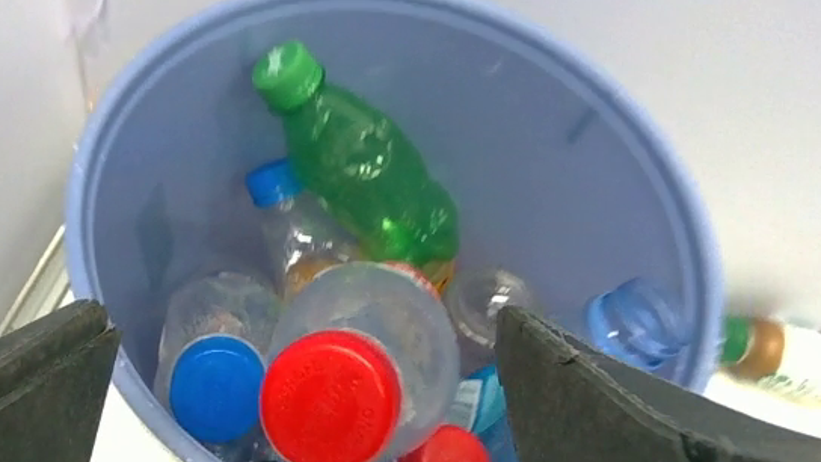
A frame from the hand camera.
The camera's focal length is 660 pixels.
Prompt: you're the gripper. is the red cap @ (332, 385) less than 3 cm from your fingertips?
Response: Yes.

Prompt: What's the left-right separation from the fingertips to the green bottle @ (355, 157)?
Response: About 2 cm right, I think.

Prompt: how much further forward from the gripper tips to the bin @ (554, 165)
Response: I'd say 13 cm.

